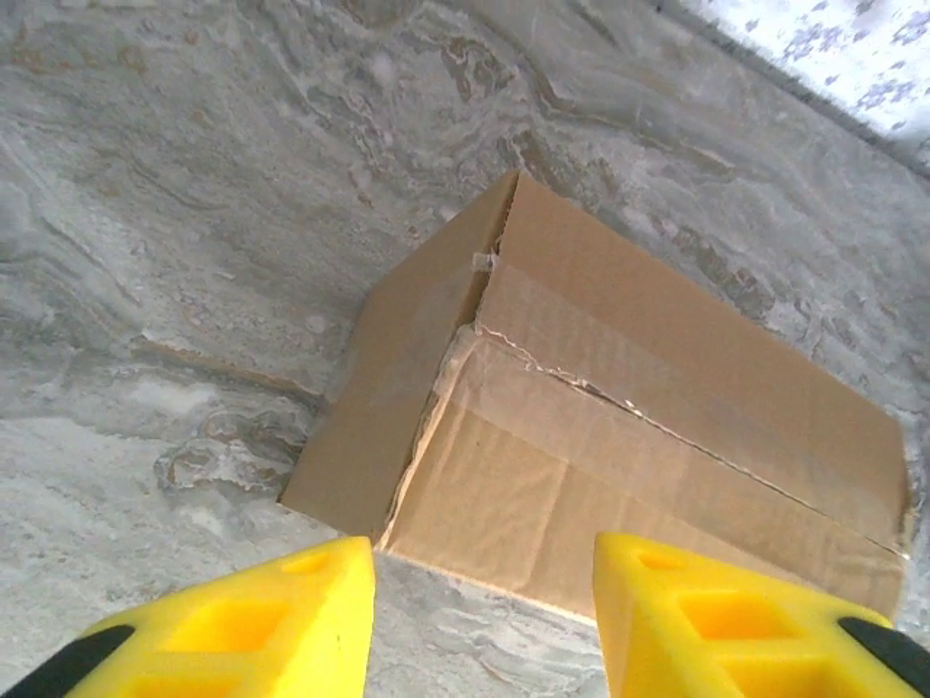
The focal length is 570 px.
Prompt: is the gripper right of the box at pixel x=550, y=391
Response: No.

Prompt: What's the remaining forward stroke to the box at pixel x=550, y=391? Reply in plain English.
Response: 3.4 inches ahead.

